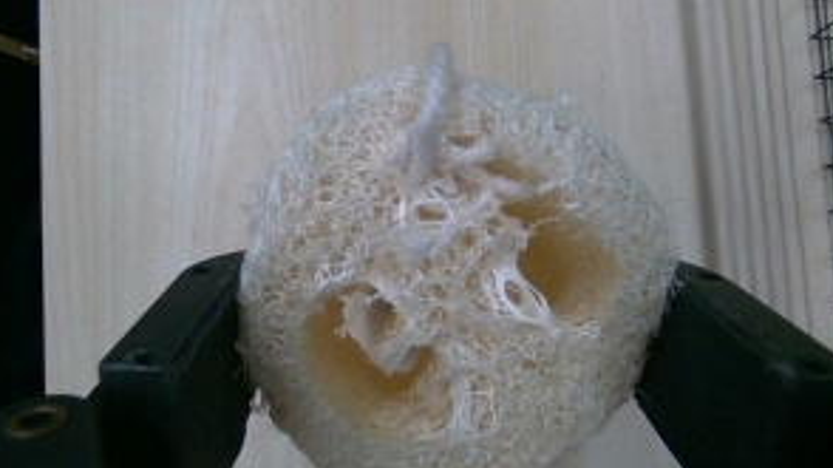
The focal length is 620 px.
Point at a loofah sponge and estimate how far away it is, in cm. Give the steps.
Location: (457, 265)
Opposite edges: (262, 200), (633, 382)
Span in pixels = sqrt((633 - 262)^2 + (382 - 200)^2) = 413 px
Real span ≈ 5.6 cm
Distance = focal length * real span / span in pixels = 620 * 5.6 / 413 = 8.4 cm
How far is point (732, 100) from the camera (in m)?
0.19
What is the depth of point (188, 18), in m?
0.20
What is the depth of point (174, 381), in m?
0.07
